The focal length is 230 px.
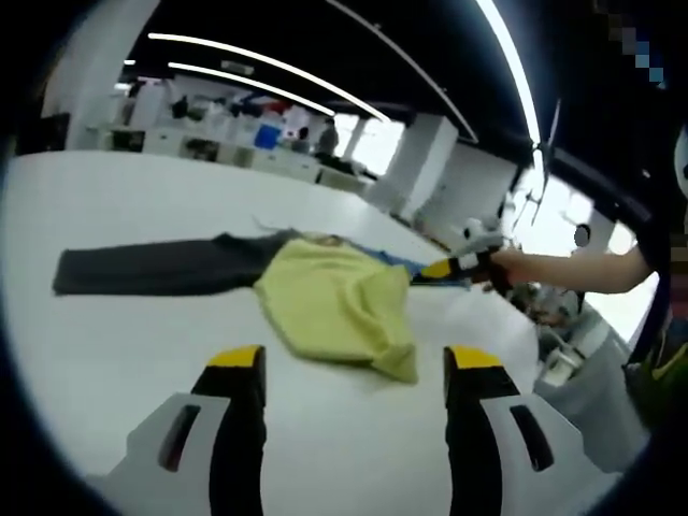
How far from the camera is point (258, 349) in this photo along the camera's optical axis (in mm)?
90

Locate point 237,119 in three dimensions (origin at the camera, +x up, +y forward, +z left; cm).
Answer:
(134.5, 179.3, 117.0)

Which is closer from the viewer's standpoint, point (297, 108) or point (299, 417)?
point (299, 417)

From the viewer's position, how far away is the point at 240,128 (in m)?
1.86

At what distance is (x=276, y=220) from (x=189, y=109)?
6105 mm

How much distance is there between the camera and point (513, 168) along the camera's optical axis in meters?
3.46

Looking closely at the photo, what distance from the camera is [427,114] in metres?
3.70

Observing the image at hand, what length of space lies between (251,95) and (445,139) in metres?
4.87

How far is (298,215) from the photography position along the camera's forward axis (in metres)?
0.61

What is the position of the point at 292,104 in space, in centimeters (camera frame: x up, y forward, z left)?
(396.0, 500.3, 160.6)

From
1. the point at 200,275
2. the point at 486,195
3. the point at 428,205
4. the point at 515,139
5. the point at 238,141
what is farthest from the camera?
the point at 428,205

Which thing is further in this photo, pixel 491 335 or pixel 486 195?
pixel 486 195

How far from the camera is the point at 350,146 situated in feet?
17.87

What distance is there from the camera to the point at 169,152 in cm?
141.6

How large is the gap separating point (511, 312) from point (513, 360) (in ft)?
1.14

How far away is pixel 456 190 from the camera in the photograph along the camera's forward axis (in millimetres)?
4293

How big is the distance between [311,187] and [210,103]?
569.1 centimetres
